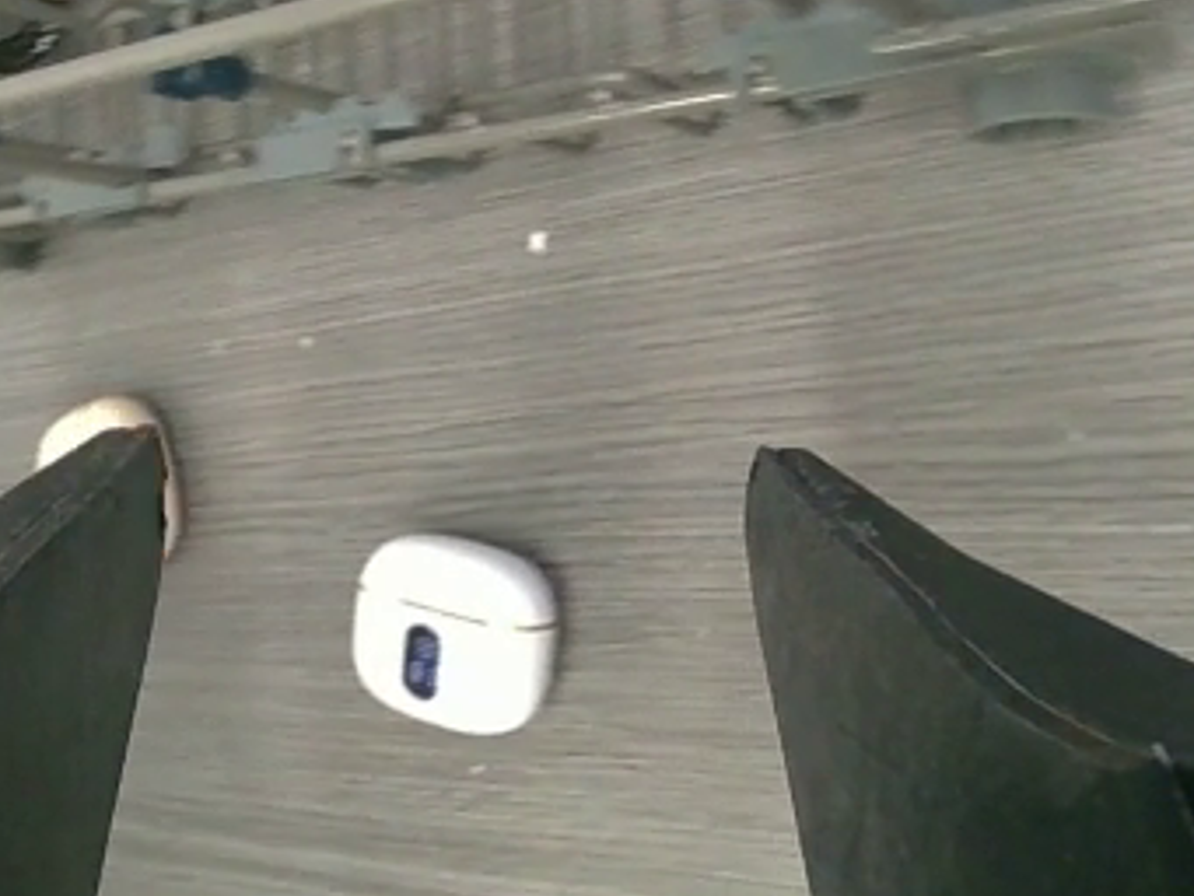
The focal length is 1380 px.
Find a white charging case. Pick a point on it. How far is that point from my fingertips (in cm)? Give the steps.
Where the fingertips would meet: at (448, 489), depth ≈ 14.9 cm
White charging case: at (456, 638), depth ≈ 32.5 cm
Forward = object depth - fingertip depth = 32.5 - 14.9 = 17.6 cm
Right of the fingertips ≈ -0.1 cm
Down from the fingertips ≈ 5.7 cm
Straight-line distance = √(forward² + right² + down²) = √(17.6² + (-0.1)² + 5.7²) = 18.5 cm
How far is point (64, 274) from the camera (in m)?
0.447
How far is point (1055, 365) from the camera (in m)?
0.273
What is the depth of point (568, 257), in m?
0.338
